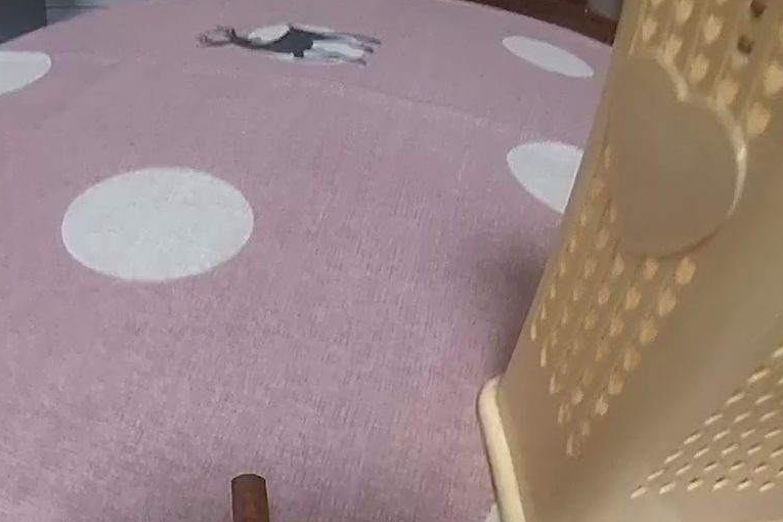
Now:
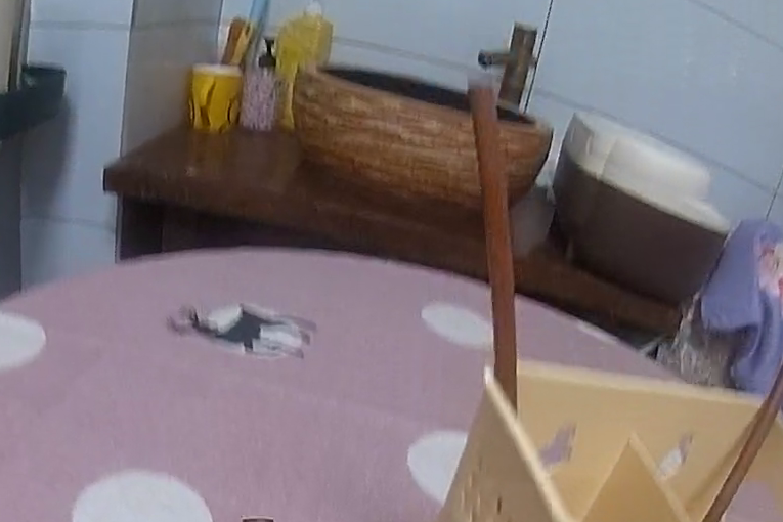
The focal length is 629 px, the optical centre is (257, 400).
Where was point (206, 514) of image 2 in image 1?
[244, 208]
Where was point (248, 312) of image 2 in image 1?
[297, 29]
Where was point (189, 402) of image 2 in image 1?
[225, 102]
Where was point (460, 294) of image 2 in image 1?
[545, 33]
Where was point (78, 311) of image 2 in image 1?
[91, 37]
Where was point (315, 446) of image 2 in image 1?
[389, 142]
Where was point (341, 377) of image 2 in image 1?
[415, 83]
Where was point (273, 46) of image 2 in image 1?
out of view
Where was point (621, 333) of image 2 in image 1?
hidden
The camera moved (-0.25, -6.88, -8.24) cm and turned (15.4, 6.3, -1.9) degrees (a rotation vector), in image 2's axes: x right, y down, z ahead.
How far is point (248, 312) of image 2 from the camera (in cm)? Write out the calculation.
Same point in image 1: (297, 29)
Lens distortion: too large to triangulate
Depth by eye: about 49.1 cm
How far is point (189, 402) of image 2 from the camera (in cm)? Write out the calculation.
Same point in image 1: (225, 102)
Lens distortion: too large to triangulate
Depth by eye: about 39.3 cm
